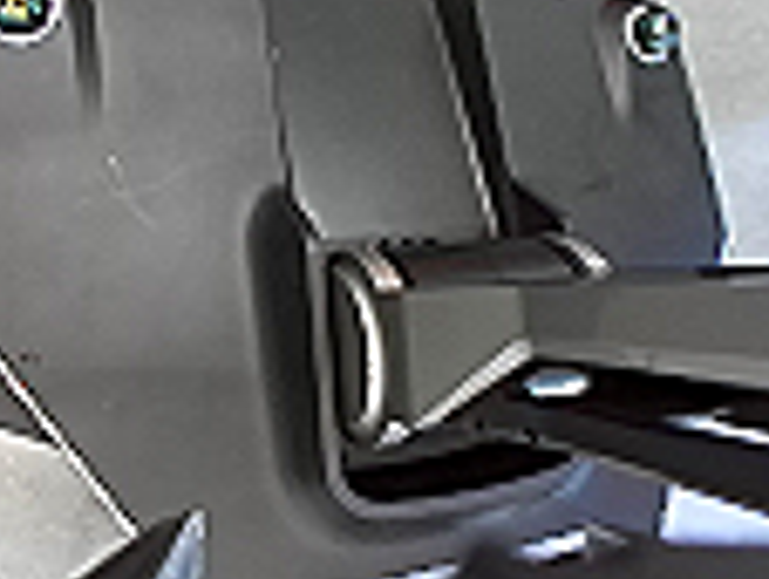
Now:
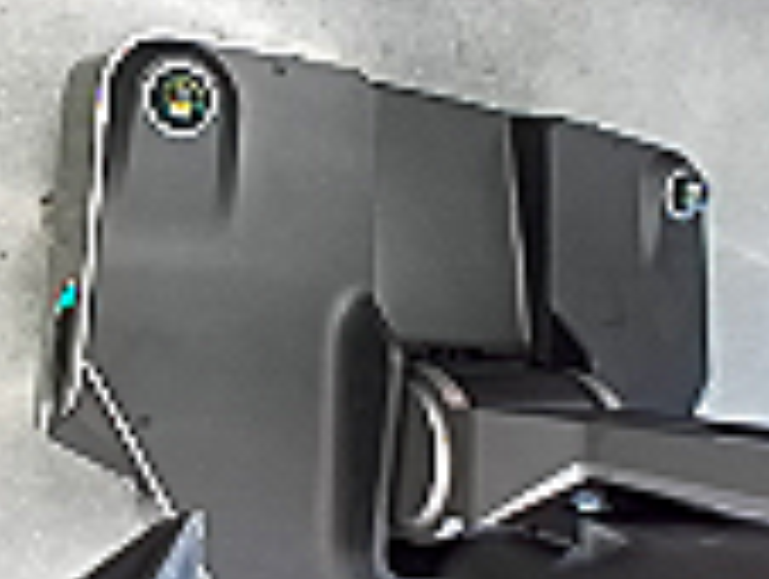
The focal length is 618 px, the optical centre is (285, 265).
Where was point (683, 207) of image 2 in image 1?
[653, 50]
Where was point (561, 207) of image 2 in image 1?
[503, 68]
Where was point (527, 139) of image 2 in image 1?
[453, 8]
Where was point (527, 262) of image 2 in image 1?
[476, 136]
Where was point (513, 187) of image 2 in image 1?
[448, 61]
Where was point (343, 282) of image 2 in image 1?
[247, 179]
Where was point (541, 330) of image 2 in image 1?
[504, 203]
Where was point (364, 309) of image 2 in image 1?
[275, 204]
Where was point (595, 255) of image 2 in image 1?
[555, 115]
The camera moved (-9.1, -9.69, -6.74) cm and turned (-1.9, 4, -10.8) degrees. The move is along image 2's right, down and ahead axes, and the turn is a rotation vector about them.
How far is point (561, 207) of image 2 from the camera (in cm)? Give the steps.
Same point in image 1: (503, 68)
Lens distortion: small
With the camera's turn undone = (503, 68) rotated by (1.9, -4, 10.8) degrees = (492, 90)
Parallax in y = 90 - 207 = -117 px
Pixels from centre = 90 - 265 = -175 px
Depth = (focal length * move down - pixels from centre * move ahead) / parallax = (618 * (-9.69) - (-175) * (-6.74)) / (-117) = (-5988.42 - 1179.5) / (-117) = -7167.92 / (-117) = 61.3 cm
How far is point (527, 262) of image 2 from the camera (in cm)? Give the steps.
Same point in image 1: (476, 136)
Lens distortion: small
With the camera's turn undone = (476, 136) rotated by (1.9, -4, 10.8) degrees = (453, 151)
Parallax in y = 151 - 262 = -111 px
Pixels from centre = 151 - 265 = -114 px
Depth = (focal length * move down - pixels from centre * move ahead) / parallax = (618 * (-9.69) - (-114) * (-6.74)) / (-111) = (-5988.42 - 768.36) / (-111) = -6756.78 / (-111) = 60.9 cm
